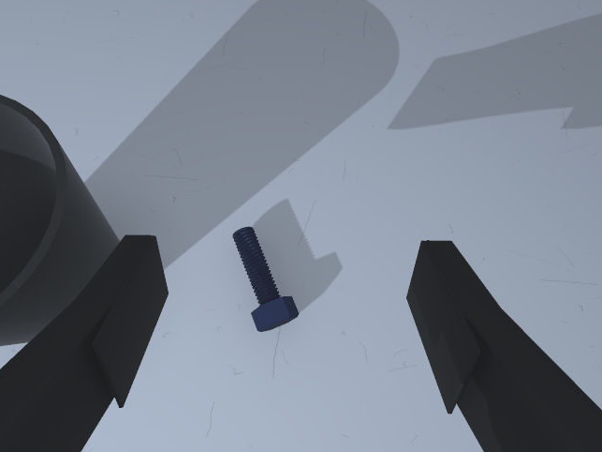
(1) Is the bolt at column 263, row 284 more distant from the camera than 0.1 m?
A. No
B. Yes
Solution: B
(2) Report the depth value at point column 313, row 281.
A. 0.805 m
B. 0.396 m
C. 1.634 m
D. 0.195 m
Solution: D
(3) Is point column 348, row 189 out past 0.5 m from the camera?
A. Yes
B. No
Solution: B
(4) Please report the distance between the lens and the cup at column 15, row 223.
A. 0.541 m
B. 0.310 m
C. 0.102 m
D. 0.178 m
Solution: D
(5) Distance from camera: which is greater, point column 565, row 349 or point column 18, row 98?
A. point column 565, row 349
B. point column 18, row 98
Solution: B
